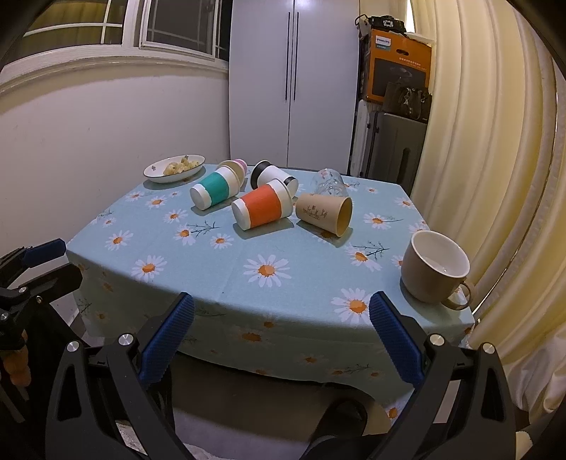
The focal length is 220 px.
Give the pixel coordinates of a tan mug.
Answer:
(435,266)

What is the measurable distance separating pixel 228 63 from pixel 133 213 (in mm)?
1657

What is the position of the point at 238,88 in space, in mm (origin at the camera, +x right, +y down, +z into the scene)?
(-336, -1183, 1435)

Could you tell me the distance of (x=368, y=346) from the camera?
0.802ft

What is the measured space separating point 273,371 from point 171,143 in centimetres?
118.3

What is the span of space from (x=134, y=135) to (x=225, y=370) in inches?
39.33

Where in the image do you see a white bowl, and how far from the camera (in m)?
(175, 168), 0.581 m

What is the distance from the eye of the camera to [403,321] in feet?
0.259

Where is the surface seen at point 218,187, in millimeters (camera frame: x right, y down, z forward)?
(-126, -99, 426)

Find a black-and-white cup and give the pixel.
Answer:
(270, 174)

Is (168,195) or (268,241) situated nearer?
(268,241)

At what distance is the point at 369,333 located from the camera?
231mm

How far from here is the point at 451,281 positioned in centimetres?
20.2

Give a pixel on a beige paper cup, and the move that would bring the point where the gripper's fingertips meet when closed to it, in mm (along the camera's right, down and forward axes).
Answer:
(325, 214), offset (73, -71, 219)

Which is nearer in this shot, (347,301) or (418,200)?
(347,301)

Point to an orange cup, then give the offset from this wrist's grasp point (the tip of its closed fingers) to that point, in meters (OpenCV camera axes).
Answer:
(261,209), offset (-0.032, -0.080, 0.231)

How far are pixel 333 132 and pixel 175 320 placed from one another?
1737 mm

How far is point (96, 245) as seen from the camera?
1.069ft

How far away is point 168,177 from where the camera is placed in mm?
528

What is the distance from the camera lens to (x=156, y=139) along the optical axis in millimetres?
899

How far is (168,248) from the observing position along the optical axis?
33.4 cm

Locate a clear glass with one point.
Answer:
(328, 184)

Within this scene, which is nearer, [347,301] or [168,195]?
[347,301]
